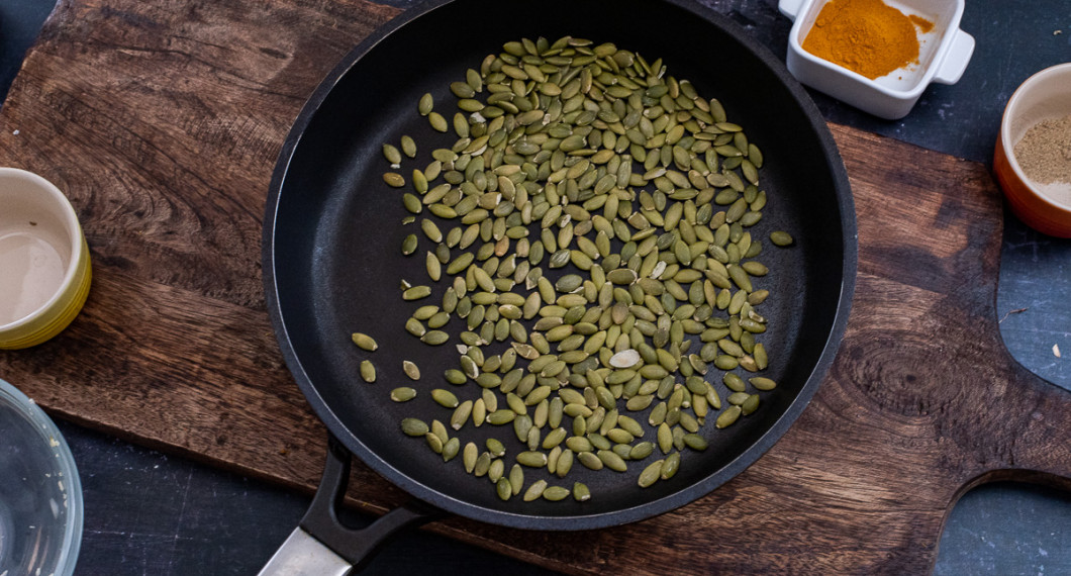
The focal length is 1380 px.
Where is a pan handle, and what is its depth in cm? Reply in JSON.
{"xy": [333, 536], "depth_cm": 57.6}
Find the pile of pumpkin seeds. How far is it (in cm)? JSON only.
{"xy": [604, 253], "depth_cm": 67.2}
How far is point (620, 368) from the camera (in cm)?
65.8
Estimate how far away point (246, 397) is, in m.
0.653
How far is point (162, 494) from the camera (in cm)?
68.6
